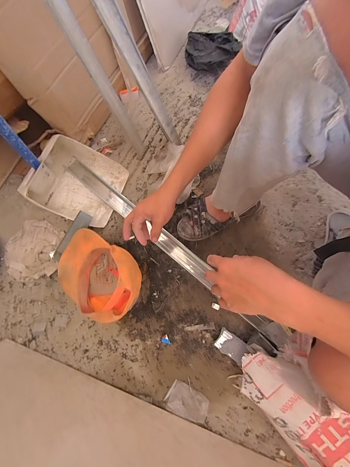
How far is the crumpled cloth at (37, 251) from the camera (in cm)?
58.5
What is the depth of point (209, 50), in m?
0.705
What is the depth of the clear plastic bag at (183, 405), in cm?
49.8
